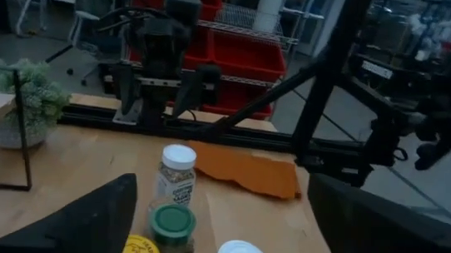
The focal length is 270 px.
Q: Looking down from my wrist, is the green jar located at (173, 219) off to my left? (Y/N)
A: Y
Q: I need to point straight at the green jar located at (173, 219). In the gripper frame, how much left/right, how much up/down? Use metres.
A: 0.036 left; 0.105 down
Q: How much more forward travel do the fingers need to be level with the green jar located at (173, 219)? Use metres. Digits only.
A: 0.120
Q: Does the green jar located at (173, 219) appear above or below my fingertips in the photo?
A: below
